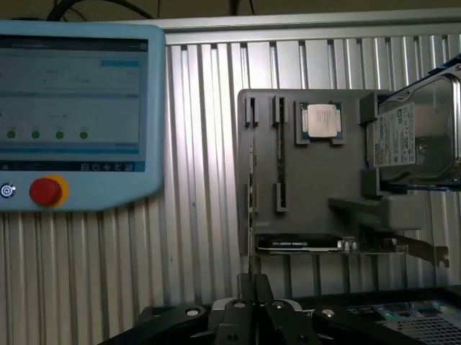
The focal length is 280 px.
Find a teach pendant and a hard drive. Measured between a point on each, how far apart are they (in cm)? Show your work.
Teach pendant: pixel (72, 108), depth ≈ 34.0 cm
Hard drive: pixel (414, 140), depth ≈ 27.7 cm
Difference across the image ≈ 37.6 cm
Depth difference = 34.0 - 27.7 = 6.3 cm
Straight-line distance = √(difference across the image² + depth difference²) = √(37.6² + 6.3²) = 38.1 cm
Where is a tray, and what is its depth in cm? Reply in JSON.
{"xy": [317, 180], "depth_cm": 37.2}
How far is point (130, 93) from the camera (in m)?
0.34
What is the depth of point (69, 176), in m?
0.33
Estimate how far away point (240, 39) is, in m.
0.38
